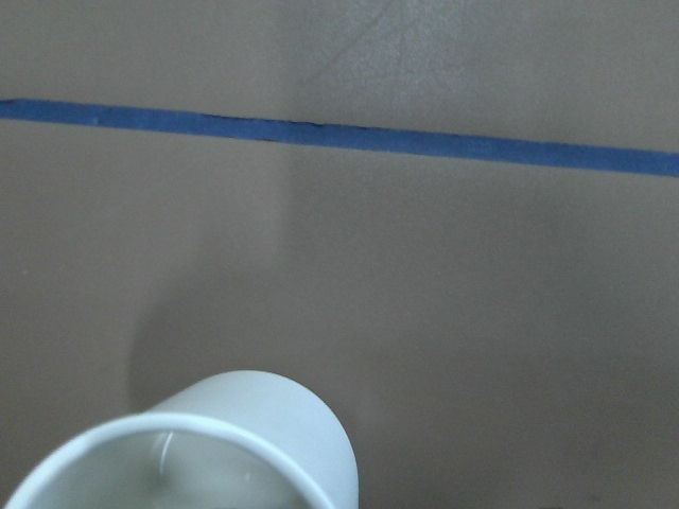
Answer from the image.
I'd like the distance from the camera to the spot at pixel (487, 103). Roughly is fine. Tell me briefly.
I'd estimate 21 centimeters.
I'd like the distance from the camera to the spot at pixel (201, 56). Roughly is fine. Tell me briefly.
I'd estimate 22 centimeters.
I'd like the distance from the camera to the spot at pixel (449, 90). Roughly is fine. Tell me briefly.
I'd estimate 21 centimeters.
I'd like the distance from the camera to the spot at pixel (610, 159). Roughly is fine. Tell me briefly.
I'd estimate 20 centimeters.
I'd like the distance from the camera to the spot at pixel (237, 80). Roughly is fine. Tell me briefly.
I'd estimate 21 centimeters.
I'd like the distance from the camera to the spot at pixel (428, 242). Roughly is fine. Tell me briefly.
I'd estimate 21 centimeters.
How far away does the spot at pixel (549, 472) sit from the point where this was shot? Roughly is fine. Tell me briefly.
It's roughly 20 centimeters from the lens.
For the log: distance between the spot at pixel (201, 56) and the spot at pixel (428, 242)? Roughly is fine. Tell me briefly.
I get 13 centimeters.
